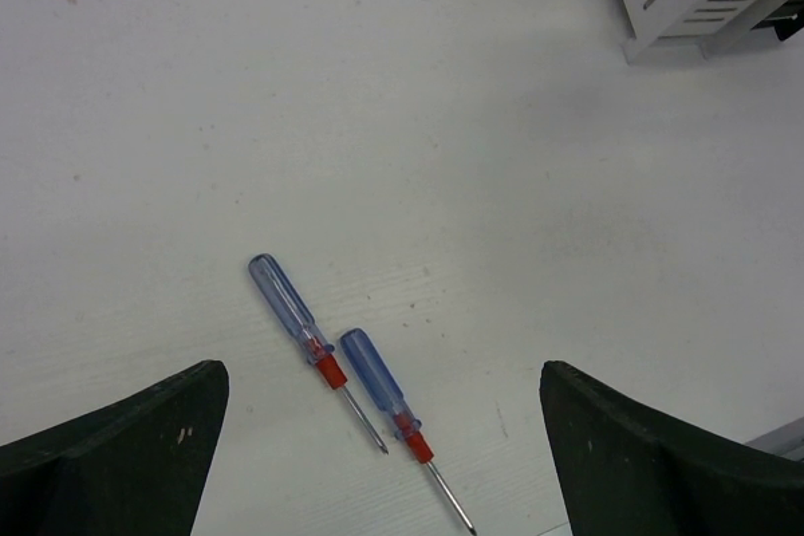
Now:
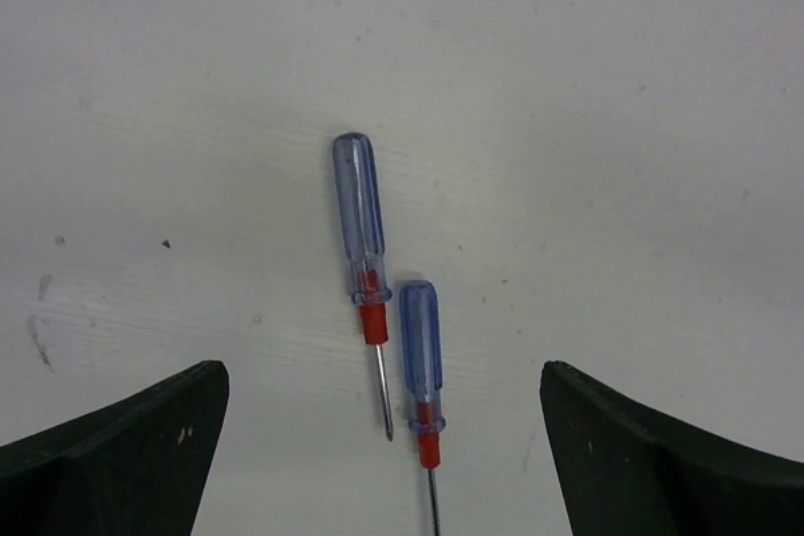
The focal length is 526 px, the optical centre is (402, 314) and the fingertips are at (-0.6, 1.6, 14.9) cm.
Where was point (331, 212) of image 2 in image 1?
[268, 313]
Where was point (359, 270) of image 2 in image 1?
[303, 339]
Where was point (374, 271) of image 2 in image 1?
[314, 336]
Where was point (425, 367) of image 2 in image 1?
[383, 386]
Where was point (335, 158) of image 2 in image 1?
[254, 277]
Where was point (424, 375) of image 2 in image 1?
[385, 393]
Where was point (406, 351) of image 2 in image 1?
[365, 382]
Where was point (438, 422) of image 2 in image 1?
[415, 422]
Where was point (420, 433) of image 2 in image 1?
[405, 438]
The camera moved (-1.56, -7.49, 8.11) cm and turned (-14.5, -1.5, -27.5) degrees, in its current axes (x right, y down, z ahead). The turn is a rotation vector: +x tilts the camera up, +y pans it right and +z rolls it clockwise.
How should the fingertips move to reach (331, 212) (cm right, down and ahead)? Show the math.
Match in image 1: (268, 313)
Lens distortion: small
With the camera's turn undone = (268, 313) rotated by (14.5, 1.5, 27.5) degrees = (325, 120)
Parallax in y = 120 − 212 = -92 px
Pixels from centre = 120 − 314 = -194 px
Depth = (focal length × move down − pixels from centre × move ahead) ÷ parallax = (526 × (-7.49) − (-194) × 8.11) ÷ (-92) = (-3939.74 − (-1573.34)) ÷ (-92) = -2366.4 ÷ (-92) = 25.7 cm
Right of the camera = (x − centre x) × depth ÷ focal length = (331 − 402) × 25.7 ÷ 526 = -3.5 cm
Down from the camera = (y − centre y) × depth ÷ focal length = (212 − 314) × 25.7 ÷ 526 = -5.0 cm
Offset = (right, down, depth) − fingertips = (-3.5, -5.0, 25.7) − (-0.6, 1.6, 14.9) = (-2.9, -6.6, 10.8) cm
Would the fingertips close on that exact spot? no
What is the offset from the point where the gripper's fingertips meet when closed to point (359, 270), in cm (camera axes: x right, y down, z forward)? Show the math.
Match in image 1: (303, 339)
Lens distortion: small
With the camera's turn undone = (303, 339) rotated by (14.5, 1.5, 27.5) degrees = (346, 162)
Parallax in y = 162 − 270 = -108 px
Pixels from centre = 162 − 314 = -152 px
Depth = (focal length × move down − pixels from centre × move ahead) ÷ parallax = (526 × (-7.49) − (-152) × 8.11) ÷ (-108) = (-3939.74 − (-1232.72)) ÷ (-108) = -2707.02 ÷ (-108) = 25.1 cm
Right of the camera = (x − centre x) × depth ÷ focal length = (359 − 402) × 25.1 ÷ 526 = -2.1 cm
Down from the camera = (y − centre y) × depth ÷ focal length = (270 − 314) × 25.1 ÷ 526 = -2.1 cm
Offset = (right, down, depth) − fingertips = (-2.1, -2.1, 25.1) − (-0.6, 1.6, 14.9) = (-1.5, -3.7, 10.2) cm
Would the fingertips close on that exact spot? no
